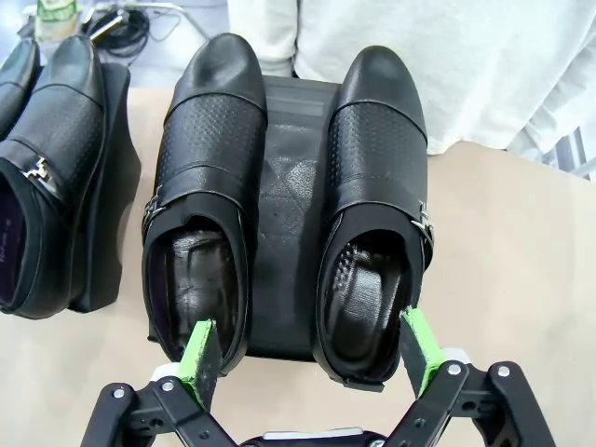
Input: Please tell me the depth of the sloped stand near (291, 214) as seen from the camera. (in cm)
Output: 28.5cm, roughly.
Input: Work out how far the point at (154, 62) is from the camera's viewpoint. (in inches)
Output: Looks like 53.8in.
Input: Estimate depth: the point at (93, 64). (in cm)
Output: Its depth is about 25.1cm.
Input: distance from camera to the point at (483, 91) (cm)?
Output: About 32.9cm.
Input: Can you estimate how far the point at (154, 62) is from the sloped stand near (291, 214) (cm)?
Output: Close to 149.1cm.
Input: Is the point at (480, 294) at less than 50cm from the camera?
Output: Yes
